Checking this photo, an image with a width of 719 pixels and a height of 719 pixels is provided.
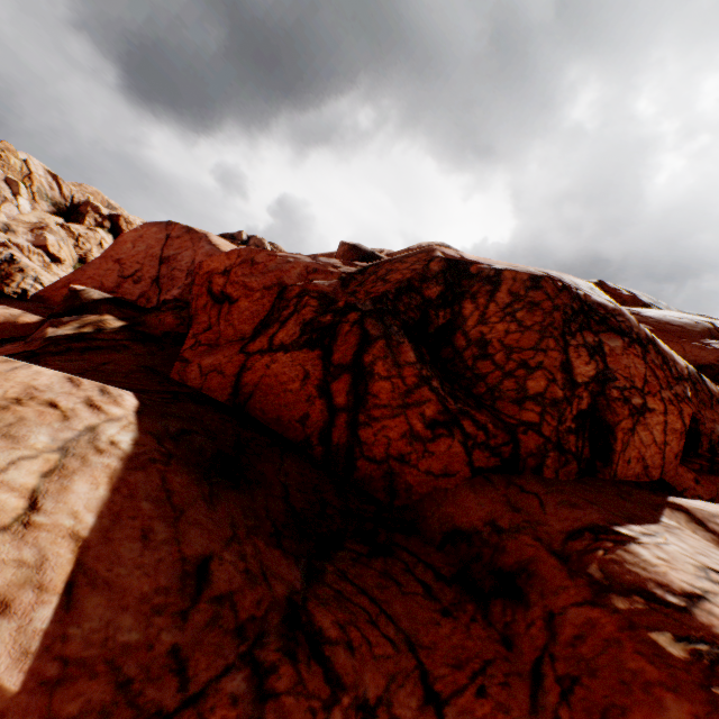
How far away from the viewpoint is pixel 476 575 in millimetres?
7191

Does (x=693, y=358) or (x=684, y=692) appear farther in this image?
(x=693, y=358)

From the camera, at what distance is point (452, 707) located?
5.38 metres

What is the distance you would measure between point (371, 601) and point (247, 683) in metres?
2.19

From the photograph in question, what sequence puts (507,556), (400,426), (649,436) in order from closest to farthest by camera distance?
(507,556) → (400,426) → (649,436)

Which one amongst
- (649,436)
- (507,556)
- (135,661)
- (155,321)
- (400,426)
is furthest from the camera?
(155,321)

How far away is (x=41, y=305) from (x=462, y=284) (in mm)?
27752

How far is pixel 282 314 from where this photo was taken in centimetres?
1190

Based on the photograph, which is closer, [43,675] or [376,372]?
[43,675]

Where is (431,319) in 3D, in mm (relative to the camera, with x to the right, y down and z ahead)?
(2172, -1195, 10773)

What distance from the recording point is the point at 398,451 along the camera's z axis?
9227mm

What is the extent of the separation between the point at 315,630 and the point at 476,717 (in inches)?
107

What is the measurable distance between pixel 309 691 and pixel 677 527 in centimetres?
845

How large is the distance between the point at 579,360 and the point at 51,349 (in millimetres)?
16280

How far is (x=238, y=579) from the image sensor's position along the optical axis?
197 inches

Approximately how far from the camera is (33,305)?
945 inches

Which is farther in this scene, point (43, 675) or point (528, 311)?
point (528, 311)

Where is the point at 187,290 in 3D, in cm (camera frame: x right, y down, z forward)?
(-854, -342, 1781)

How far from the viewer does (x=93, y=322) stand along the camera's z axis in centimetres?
1460

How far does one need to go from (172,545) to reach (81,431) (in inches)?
85.3

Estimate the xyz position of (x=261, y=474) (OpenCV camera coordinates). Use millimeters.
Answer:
(-2051, 2402, 7500)

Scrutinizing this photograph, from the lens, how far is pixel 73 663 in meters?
3.63

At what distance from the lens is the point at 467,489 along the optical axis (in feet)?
28.5
